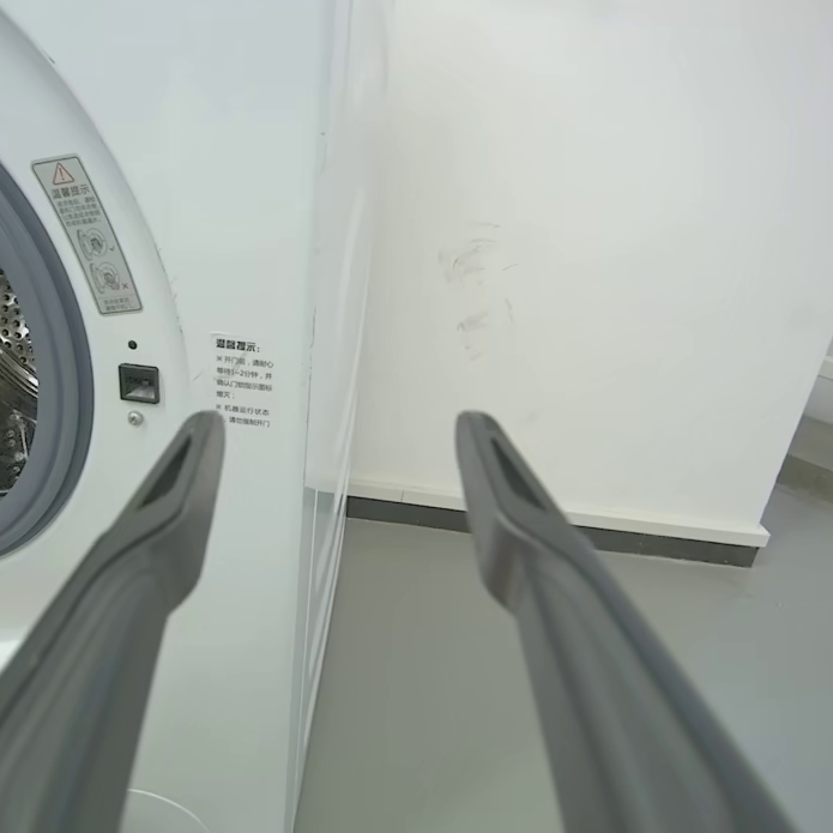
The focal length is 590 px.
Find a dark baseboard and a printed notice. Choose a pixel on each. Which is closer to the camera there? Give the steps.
Dark baseboard: at (379, 511), depth ≈ 105.7 cm
Printed notice: at (246, 367), depth ≈ 30.2 cm
Comparison: 30.2 < 105.7
Closer to the camera: printed notice
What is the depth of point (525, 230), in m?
0.838
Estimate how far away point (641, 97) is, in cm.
75.0
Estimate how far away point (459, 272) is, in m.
0.878
